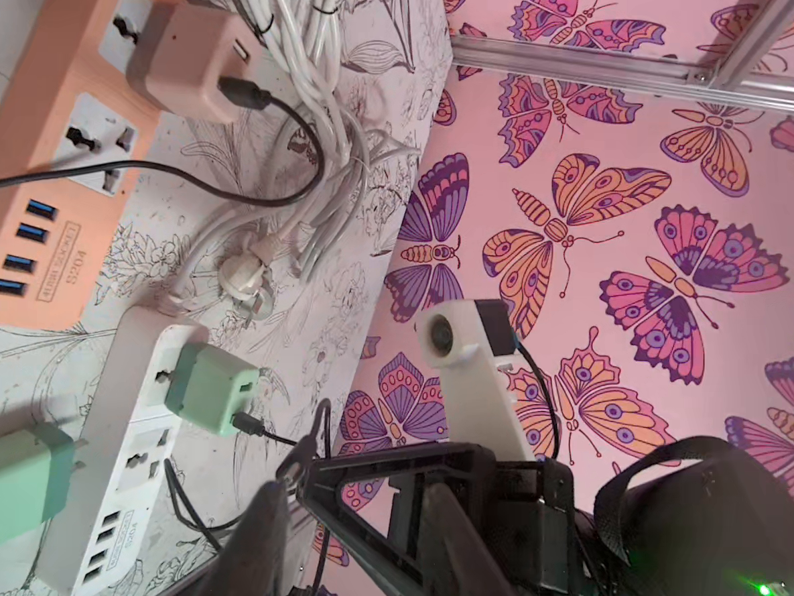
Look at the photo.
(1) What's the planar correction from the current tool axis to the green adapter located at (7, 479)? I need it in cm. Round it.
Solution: 16 centimetres to the left, then 9 centimetres down.
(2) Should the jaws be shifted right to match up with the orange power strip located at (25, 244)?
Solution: No.
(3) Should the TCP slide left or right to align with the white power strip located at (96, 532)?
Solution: Left.
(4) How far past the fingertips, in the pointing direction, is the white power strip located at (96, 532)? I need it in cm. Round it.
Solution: About 10 centimetres.
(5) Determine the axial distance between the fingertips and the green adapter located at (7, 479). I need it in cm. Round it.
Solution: About 8 centimetres.
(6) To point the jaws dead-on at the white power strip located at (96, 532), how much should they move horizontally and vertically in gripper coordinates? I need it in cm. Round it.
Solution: 15 centimetres to the left, then 16 centimetres down.
